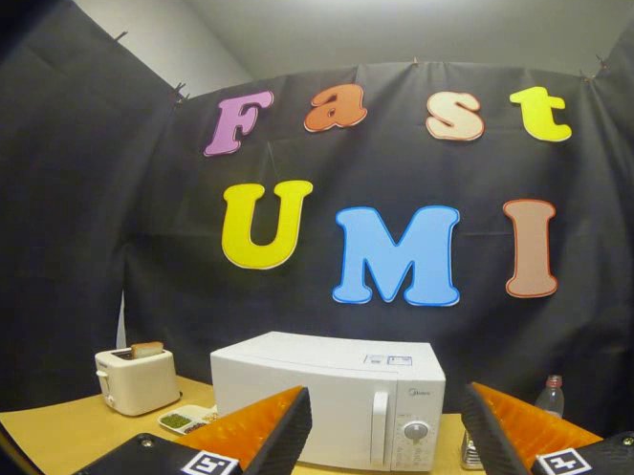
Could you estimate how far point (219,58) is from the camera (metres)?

approximately 1.834 m

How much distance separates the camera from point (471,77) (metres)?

approximately 0.851 m

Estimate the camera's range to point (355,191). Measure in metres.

approximately 0.867 m

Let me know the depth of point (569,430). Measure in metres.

approximately 0.060 m

